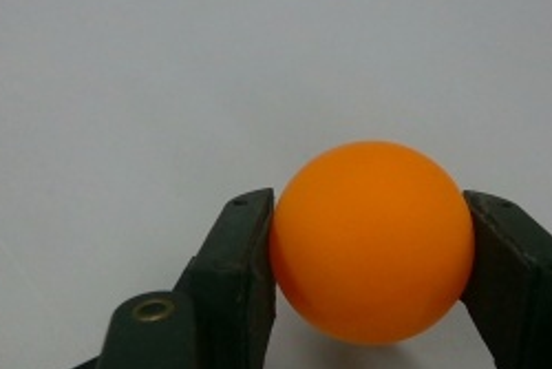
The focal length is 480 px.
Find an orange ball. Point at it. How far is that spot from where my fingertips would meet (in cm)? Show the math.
Where the fingertips would meet: pixel (366, 228), depth ≈ 11.2 cm
Orange ball: pixel (372, 239), depth ≈ 6.9 cm
Ahead = object depth - fingertip depth = 6.9 - 11.2 = -4.3 cm
Right of the fingertips ≈ -0.2 cm
Down from the fingertips ≈ -0.1 cm
Total distance = √(ahead² + right² + down²) = √((-4.3)² + (-0.2)² + (-0.1)²) = 4.3 cm
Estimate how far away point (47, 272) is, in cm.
13.5
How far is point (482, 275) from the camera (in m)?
0.085
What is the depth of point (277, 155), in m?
0.159
